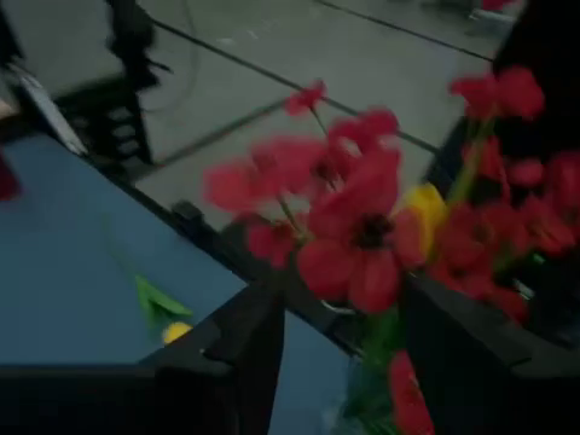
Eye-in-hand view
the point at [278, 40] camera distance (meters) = 3.30
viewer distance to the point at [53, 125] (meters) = 0.75
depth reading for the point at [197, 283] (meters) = 0.56
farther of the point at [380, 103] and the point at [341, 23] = point at [341, 23]
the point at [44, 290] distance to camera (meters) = 0.54
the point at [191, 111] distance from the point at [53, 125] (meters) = 1.77
